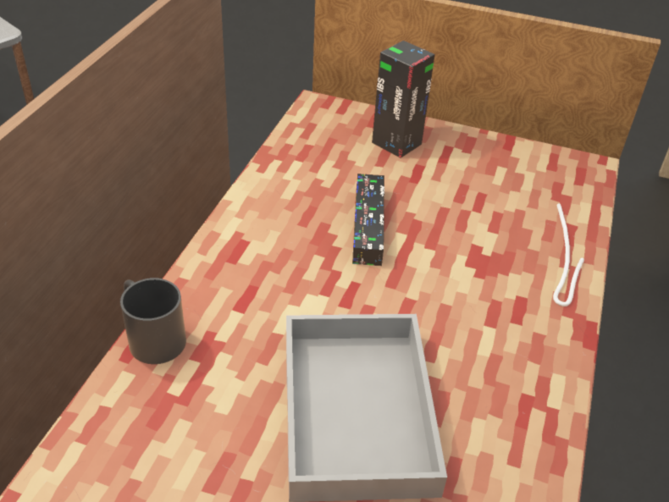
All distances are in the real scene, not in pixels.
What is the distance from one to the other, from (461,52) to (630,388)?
1.067 m

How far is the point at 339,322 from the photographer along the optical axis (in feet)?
3.614

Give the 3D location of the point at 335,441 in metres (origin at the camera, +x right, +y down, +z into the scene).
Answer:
(0.002, 0.244, 0.993)

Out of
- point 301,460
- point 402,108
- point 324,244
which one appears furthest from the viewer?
point 402,108

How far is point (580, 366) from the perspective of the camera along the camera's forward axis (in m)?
1.109

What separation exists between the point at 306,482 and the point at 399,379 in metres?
0.228

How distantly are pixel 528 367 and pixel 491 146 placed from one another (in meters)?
0.558

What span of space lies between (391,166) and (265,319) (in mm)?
451

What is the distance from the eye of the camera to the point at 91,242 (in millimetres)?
1338

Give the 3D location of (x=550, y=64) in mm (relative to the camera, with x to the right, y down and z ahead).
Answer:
(425, -366, 1526)

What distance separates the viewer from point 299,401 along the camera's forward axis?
1.037 meters

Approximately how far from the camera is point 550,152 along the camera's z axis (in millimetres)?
1511

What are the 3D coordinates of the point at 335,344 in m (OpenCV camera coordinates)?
(0.002, 0.135, 1.114)

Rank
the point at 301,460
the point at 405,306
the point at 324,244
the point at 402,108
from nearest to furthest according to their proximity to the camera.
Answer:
the point at 301,460
the point at 405,306
the point at 324,244
the point at 402,108

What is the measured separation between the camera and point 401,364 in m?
1.093

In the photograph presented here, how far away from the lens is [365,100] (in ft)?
5.633

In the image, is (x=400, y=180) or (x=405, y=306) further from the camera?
(x=400, y=180)

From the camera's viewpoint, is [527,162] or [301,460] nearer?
[301,460]

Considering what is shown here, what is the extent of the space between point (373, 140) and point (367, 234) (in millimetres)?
315

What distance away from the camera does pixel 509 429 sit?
1023 millimetres

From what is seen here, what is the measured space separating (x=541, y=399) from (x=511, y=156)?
1.912 feet

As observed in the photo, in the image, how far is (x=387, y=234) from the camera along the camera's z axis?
4.288 feet

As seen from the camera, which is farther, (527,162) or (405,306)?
(527,162)
